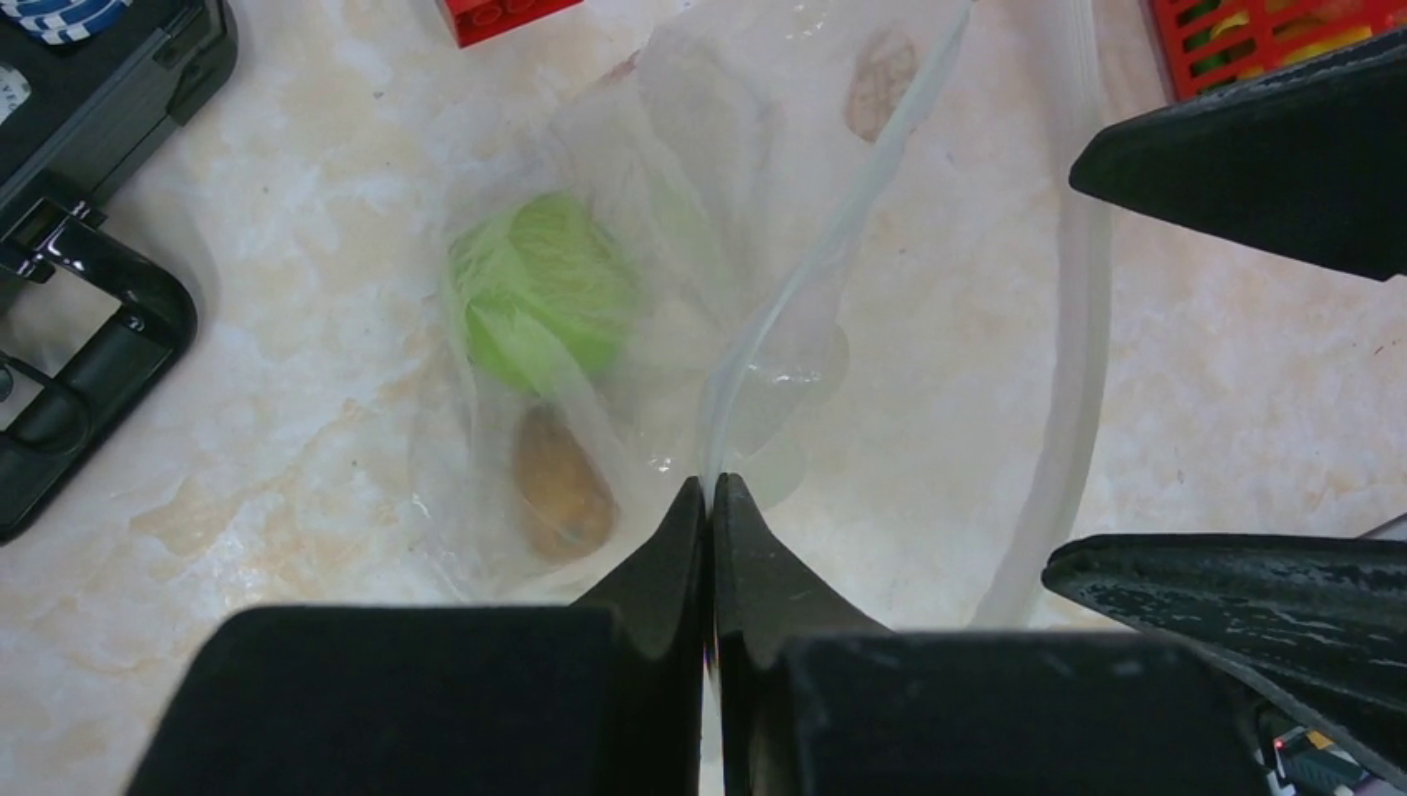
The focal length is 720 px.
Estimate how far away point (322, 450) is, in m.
0.313
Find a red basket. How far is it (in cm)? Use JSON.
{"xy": [1233, 40], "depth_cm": 36.9}
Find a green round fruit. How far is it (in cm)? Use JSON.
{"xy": [545, 282], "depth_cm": 30.6}
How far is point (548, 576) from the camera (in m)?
0.337
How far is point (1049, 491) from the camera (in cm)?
40.2
